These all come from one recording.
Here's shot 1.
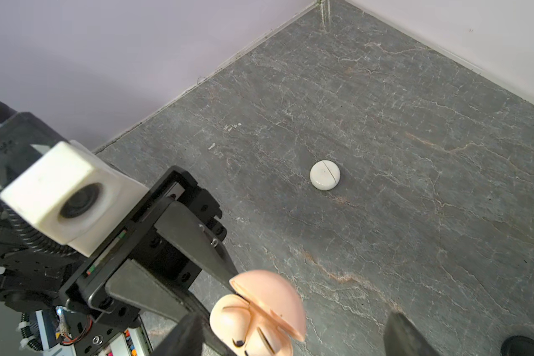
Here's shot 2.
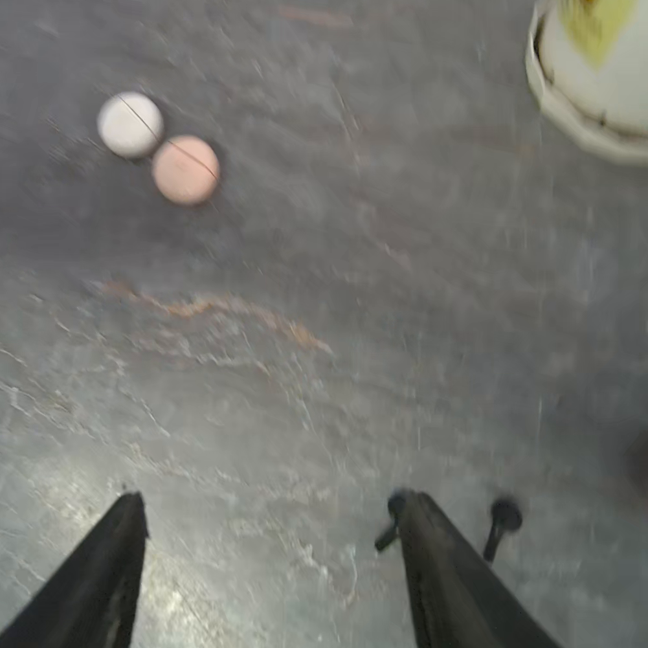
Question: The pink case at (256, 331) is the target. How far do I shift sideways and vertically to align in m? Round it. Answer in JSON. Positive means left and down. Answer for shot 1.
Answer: {"left_m": 0.02, "down_m": 0.04}

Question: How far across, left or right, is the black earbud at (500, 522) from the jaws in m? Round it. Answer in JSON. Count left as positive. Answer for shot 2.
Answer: {"left_m": -0.13}

